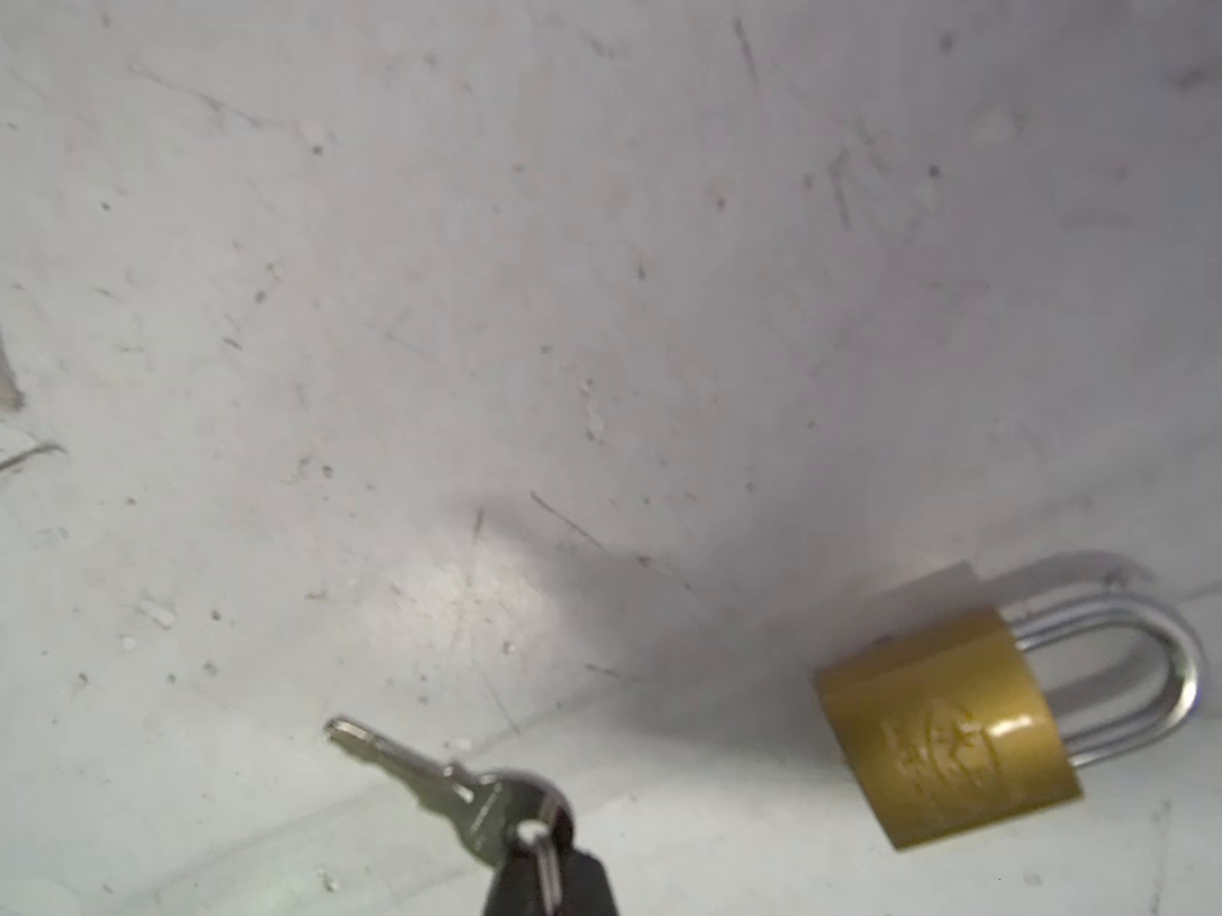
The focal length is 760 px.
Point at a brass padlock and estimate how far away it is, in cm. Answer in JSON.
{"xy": [941, 718], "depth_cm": 9.4}
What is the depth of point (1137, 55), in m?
0.080
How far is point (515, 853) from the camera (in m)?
0.092
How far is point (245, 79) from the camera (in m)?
0.103
